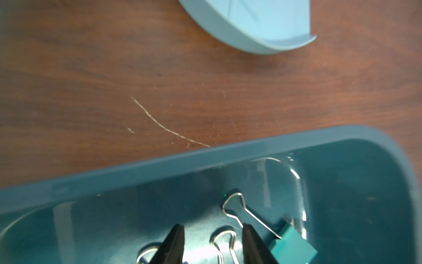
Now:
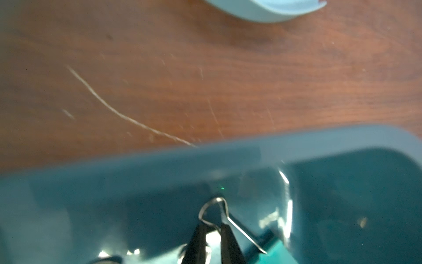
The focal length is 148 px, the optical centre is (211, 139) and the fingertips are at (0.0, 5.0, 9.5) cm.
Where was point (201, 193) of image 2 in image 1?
[222, 188]
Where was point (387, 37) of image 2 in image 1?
[370, 56]
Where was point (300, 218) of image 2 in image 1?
[310, 206]
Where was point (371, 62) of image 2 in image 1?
[359, 76]
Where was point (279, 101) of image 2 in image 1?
[285, 112]
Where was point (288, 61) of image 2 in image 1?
[289, 80]
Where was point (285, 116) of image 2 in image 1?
[290, 123]
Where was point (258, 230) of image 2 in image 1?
[272, 219]
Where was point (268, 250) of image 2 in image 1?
[283, 236]
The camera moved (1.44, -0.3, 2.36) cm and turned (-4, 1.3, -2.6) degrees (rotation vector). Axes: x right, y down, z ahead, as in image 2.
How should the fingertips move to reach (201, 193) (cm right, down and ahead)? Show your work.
In image 1: (222, 188)
Lens distortion: small
Corrected for the turn = (222, 188) rotated by (4, -1.3, 2.6) degrees = (216, 177)
Shift in y = 177 − 193 = -16 px
Pixels from centre = 177 − 139 = 38 px
Depth = (focal length × move down − pixels from centre × move ahead) ÷ shift = (148 × (-0.3) − 38 × 2.36) ÷ (-16) = (-44.4 − 89.68) ÷ (-16) = -134.08 ÷ (-16) = 8.4 cm
Right of the camera ≈ -0.5 cm
Down from the camera ≈ 2.9 cm
Offset = (right, down, depth) − fingertips = (-0.5, 2.9, 8.4) − (0.0, 5.0, 9.5) = (-0.5, -2.1, -1.1) cm
Between the fingers? no
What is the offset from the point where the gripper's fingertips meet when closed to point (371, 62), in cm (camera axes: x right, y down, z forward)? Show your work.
In image 1: (359, 76)
Lens distortion: small
Corrected for the turn = (359, 76) rotated by (4, -1.3, 2.6) degrees = (360, 72)
Shift in x = 360 − 371 = -11 px
Pixels from centre = 360 − 211 = 149 px
Depth = (focal length × move right − pixels from centre × move ahead) ÷ shift = (148 × 1.44 − 149 × 2.36) ÷ (-11) = (213.12 − 351.64) ÷ (-11) = -138.52 ÷ (-11) = 12.6 cm
Right of the camera ≈ 13.7 cm
Down from the camera ≈ -6.2 cm
Offset = (right, down, depth) − fingertips = (13.7, -6.2, 12.6) − (0.0, 5.0, 9.5) = (13.7, -11.2, 3.1) cm
Between the fingers? no
